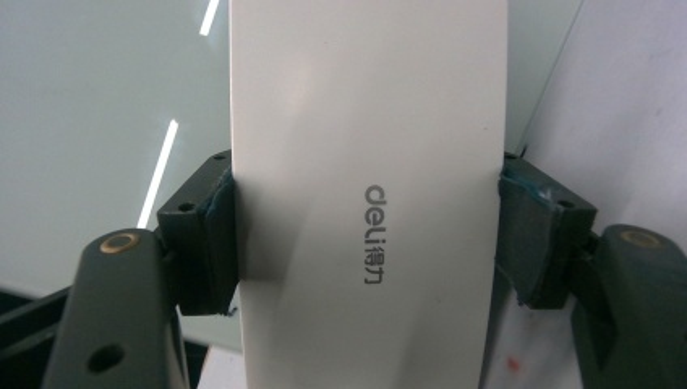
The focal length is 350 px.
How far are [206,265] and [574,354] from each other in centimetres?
8.9

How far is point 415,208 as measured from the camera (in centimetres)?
8.9

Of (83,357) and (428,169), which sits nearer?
(83,357)

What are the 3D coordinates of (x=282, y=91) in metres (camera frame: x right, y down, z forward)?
(-0.015, -0.025, 0.085)

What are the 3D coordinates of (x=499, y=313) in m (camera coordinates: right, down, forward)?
(0.043, 0.033, 0.097)

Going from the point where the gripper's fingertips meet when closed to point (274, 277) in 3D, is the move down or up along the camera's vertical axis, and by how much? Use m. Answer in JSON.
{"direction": "down", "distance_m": 0.026}

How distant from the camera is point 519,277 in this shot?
0.264ft

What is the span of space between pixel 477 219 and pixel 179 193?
0.073 metres

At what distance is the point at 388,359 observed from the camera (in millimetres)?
97

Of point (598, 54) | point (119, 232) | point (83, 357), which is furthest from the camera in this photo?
point (598, 54)

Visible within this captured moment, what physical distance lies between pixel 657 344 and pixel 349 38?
79 mm

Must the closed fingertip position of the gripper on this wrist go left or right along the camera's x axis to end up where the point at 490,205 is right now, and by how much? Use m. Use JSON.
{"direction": "right", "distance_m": 0.033}

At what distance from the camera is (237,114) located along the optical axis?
8.6 centimetres

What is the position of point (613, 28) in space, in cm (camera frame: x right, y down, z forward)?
(7.4, -4.6, 9.6)

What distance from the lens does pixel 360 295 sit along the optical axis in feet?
0.305

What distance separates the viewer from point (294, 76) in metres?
0.085

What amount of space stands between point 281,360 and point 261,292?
0.021m

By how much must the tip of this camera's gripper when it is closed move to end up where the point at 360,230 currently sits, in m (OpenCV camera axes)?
(0.000, 0.014, -0.018)

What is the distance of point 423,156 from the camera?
0.287ft

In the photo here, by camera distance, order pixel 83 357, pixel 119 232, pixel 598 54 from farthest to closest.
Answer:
pixel 598 54 → pixel 119 232 → pixel 83 357

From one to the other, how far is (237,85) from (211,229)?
0.036 meters

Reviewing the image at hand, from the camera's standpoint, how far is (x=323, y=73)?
8.5 cm

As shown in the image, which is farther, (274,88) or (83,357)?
(274,88)

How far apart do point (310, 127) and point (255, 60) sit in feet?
0.067

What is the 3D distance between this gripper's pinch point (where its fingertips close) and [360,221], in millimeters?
21

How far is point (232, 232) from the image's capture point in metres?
0.088
